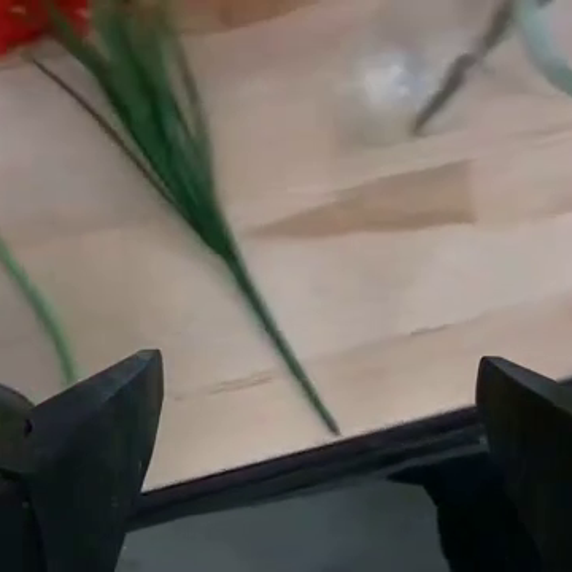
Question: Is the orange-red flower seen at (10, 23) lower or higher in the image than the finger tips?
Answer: In the image, the orange-red flower seen at (10, 23) appears higher than the finger tips.

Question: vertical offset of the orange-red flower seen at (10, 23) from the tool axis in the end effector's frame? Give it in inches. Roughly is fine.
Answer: Shift 3 in up.

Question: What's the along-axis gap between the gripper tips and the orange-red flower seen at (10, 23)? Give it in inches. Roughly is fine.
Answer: Approx. 5 in.

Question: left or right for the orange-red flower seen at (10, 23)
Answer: That's left.

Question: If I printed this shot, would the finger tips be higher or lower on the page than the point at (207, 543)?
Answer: In the shot, the finger tips appear higher than the point at (207, 543).

